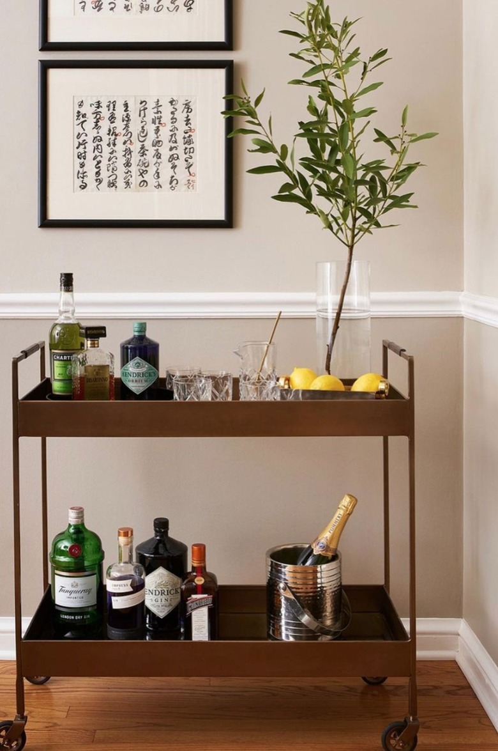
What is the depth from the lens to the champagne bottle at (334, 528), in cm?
178.6
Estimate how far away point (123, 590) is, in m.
1.737
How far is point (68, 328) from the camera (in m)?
1.742
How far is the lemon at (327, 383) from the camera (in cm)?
166.4
